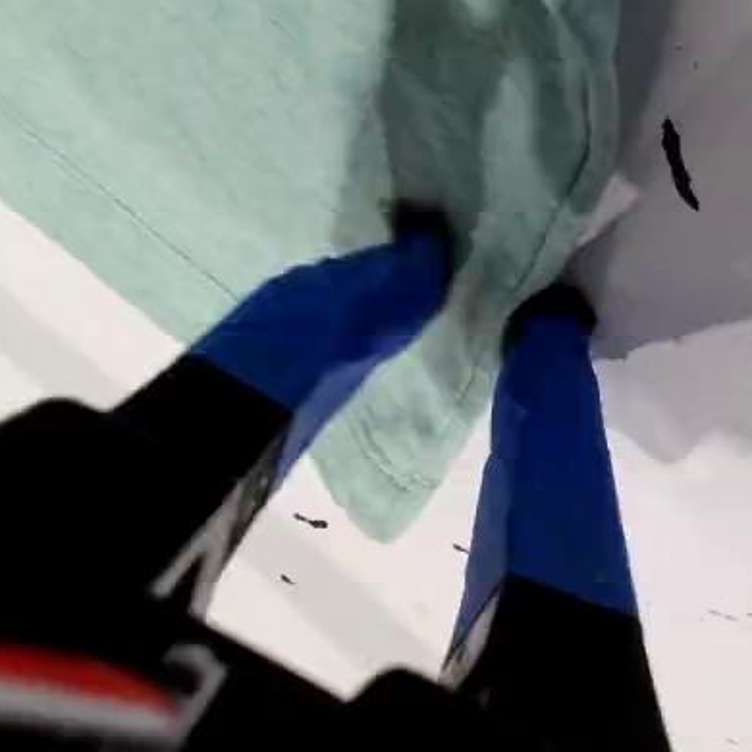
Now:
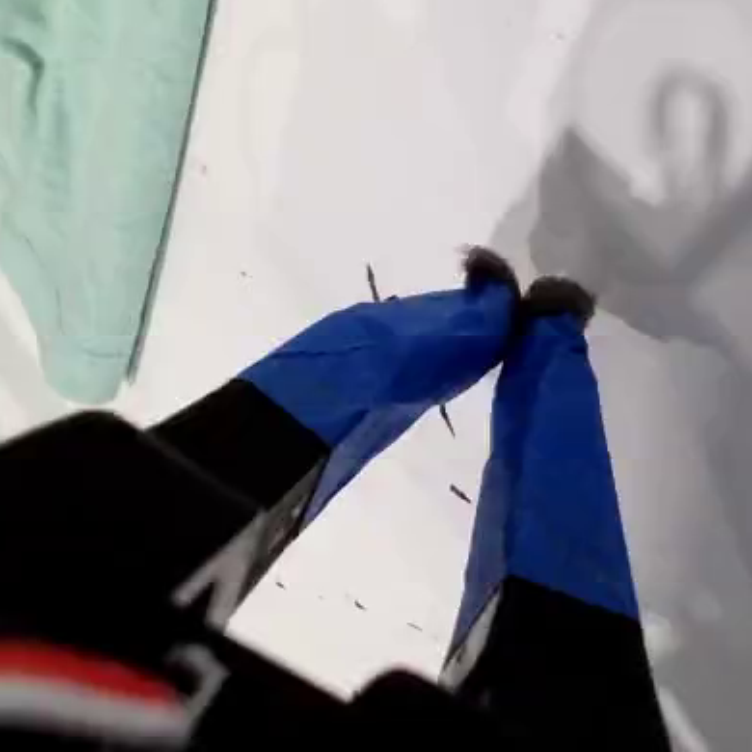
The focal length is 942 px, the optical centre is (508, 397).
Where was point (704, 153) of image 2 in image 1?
out of view
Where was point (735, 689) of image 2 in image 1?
out of view
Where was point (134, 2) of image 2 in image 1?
out of view
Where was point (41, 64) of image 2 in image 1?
out of view
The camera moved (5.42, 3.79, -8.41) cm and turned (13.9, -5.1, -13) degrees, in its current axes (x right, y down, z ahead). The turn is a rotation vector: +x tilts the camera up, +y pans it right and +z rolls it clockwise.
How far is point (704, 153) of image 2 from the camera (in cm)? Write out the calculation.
Same point in image 1: out of view, so can't triangulate
Estimated depth ≈ 18.4 cm
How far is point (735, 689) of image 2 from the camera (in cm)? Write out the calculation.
Same point in image 1: out of view, so can't triangulate
Estimated depth ≈ 20.9 cm
